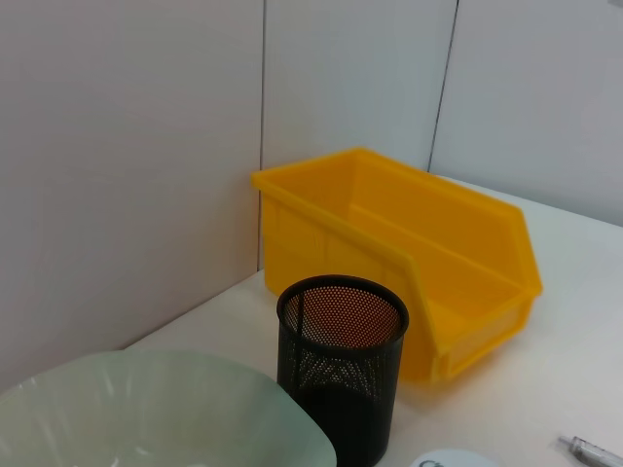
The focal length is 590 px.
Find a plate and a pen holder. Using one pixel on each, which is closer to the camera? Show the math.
Plate: pixel (146, 409), depth ≈ 38.7 cm
Pen holder: pixel (341, 375), depth ≈ 34.9 cm
Comparison: 34.9 < 38.7
Closer to the camera: pen holder
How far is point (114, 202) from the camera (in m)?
0.429
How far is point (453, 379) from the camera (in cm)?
47.9
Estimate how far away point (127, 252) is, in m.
0.454
